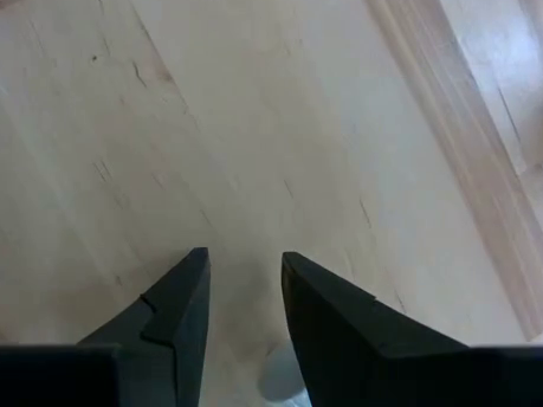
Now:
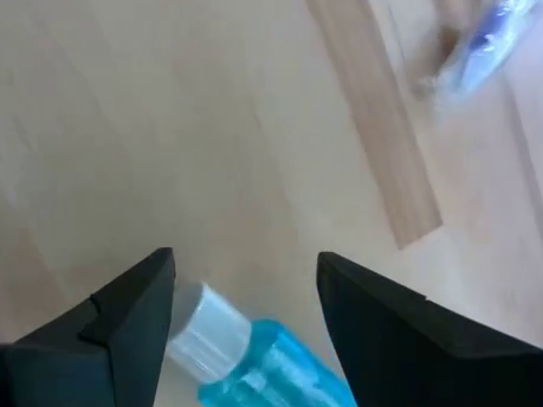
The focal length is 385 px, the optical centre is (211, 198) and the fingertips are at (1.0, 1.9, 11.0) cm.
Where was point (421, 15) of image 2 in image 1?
[533, 89]
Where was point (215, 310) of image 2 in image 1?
out of view
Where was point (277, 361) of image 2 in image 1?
out of view
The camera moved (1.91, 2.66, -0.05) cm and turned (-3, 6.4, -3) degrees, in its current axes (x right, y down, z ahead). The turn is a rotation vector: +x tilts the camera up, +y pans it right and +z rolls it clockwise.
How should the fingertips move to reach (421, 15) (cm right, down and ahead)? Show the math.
Match in image 1: (533, 89)
Lens distortion: small
With the camera's turn undone = (533, 89) rotated by (3, -6.4, 3) degrees = (475, 92)
Disparity in y = 92 - 15 = 77 px
Pixels from centre = 92 - 198 = -106 px
Depth = (focal length * move down - pixels from centre * move ahead) / disparity = (385 * 2.66 - (-106) * (-0.05)) / 77 = (1024.1 - 5.3) / 77 = 1018.8 / 77 = 13.2 cm
Right of the camera ~ 7.4 cm
Down from the camera ~ -6.3 cm
From the fingertips = (right, down, depth) - fingertips = (7.4, -6.3, 13.2) - (1.0, 1.9, 11.0) = (6.4, -8.2, 2.2) cm
Between the fingers? no
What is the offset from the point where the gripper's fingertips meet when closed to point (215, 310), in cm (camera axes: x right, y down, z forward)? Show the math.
Match in image 1: out of view, so can't triangulate
Depth ~ 11.7 cm
Right of the camera = (x - centre x) * depth / focal length = (215 - 211) * 11.7 / 385 = 0.1 cm
Down from the camera = (y - centre y) * depth / focal length = (310 - 198) * 11.7 / 385 = 3.4 cm
From the fingertips = (right, down, depth) - fingertips = (0.1, 3.4, 11.7) - (1.0, 1.9, 11.0) = (-0.9, 1.5, 0.7) cm
Between the fingers? maybe
